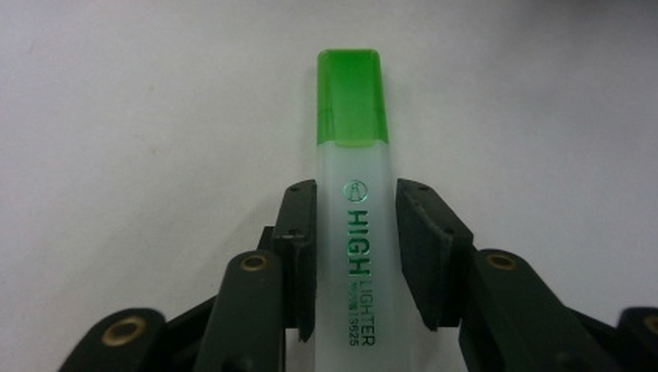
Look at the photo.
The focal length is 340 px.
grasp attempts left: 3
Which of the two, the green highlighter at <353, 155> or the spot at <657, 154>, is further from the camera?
the spot at <657, 154>
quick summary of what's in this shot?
A green-capped highlighter with a pale translucent body sits between two dark gripper fingers over a plain whitish surface.
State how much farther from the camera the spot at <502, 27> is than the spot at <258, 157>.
0.026 metres
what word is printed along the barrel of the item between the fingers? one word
Highlighter
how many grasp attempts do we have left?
There are 3 grasp attempts left.
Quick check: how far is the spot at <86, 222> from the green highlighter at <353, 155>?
0.098 metres
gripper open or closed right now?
Closed around the item
